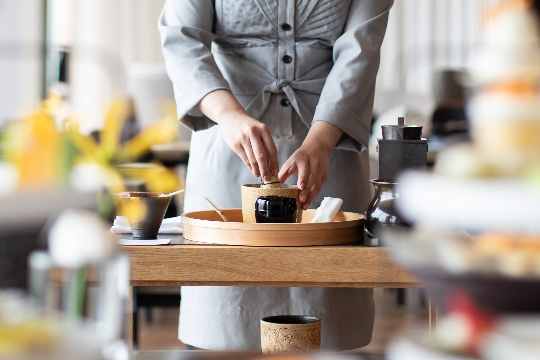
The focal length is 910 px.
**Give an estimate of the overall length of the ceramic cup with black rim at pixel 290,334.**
0.11 m.

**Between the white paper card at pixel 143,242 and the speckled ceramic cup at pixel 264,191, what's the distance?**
0.28 m.

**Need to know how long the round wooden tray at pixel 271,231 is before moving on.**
0.35 m.

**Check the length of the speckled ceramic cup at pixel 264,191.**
0.12 m.

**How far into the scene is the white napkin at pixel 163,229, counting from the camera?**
1.97 m.

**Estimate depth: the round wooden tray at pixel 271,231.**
1.76 m.

